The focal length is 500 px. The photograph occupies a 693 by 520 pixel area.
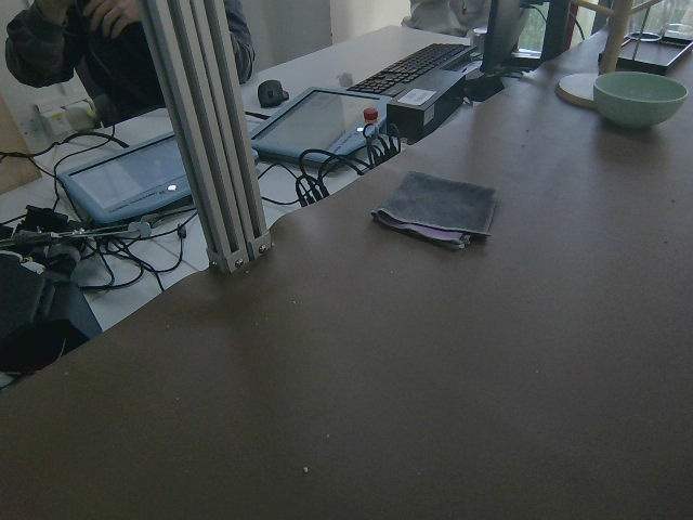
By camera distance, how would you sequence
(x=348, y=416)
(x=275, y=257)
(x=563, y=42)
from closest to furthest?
(x=348, y=416), (x=275, y=257), (x=563, y=42)

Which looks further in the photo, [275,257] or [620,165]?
[620,165]

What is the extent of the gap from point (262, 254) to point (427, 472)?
0.974 feet

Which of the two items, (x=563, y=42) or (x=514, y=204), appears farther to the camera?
(x=563, y=42)

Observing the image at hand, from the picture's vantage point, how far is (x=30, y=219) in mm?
712

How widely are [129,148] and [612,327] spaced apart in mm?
856

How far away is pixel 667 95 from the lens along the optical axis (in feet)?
2.590

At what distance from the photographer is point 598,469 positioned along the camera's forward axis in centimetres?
36.0

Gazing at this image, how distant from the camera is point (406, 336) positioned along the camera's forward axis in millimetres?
463

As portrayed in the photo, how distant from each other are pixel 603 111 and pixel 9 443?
0.870 meters

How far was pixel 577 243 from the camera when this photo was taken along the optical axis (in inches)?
22.11

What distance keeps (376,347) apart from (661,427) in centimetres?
23.1

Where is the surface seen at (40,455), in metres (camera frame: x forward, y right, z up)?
(0.383, -0.234, -0.147)

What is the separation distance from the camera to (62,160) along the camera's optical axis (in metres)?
0.972

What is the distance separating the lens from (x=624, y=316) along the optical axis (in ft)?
1.553

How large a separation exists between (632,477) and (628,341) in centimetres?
13.5

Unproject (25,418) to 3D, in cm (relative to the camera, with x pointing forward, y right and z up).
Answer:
(40.9, -26.2, -12.7)

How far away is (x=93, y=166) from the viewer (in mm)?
898

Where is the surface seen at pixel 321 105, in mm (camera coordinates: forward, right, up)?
(1083, -56, 338)

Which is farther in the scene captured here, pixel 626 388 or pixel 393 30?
pixel 393 30

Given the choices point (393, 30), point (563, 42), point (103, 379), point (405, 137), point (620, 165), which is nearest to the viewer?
point (103, 379)

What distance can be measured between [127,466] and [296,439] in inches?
4.96

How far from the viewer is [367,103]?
1081 millimetres
